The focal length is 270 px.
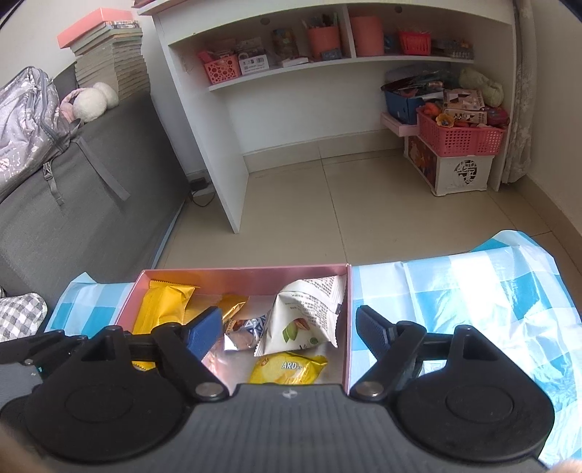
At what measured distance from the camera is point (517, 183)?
0.756 m

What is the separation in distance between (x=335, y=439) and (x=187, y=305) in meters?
0.295

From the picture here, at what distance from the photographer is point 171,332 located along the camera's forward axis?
0.280 ft

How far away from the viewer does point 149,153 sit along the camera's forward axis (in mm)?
806

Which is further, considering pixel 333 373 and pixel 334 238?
pixel 334 238

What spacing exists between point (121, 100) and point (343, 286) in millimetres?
869

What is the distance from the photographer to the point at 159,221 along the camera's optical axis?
85.8cm

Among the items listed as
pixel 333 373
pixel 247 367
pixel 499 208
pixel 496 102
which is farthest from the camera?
pixel 499 208

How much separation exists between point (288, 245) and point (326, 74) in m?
0.686

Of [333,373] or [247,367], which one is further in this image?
[247,367]

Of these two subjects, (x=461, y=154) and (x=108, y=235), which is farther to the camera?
(x=461, y=154)

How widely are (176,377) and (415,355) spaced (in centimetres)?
7.0

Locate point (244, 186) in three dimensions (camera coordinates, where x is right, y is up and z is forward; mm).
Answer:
(-178, 248, 1076)

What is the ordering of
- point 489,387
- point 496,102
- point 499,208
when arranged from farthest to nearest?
point 499,208
point 496,102
point 489,387

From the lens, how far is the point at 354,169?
1.041 meters

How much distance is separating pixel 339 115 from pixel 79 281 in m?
1.064

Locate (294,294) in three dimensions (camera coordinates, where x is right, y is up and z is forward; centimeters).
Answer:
(0.5, -3.7, 21.3)

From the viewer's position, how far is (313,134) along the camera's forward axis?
1.080 metres

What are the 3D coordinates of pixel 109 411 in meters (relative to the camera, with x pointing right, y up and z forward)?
(-0.038, -0.035, 0.041)

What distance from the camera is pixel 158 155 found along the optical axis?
2.838ft

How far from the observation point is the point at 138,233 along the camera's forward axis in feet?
2.389

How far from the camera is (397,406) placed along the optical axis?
0.160ft

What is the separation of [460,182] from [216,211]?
35.75 inches
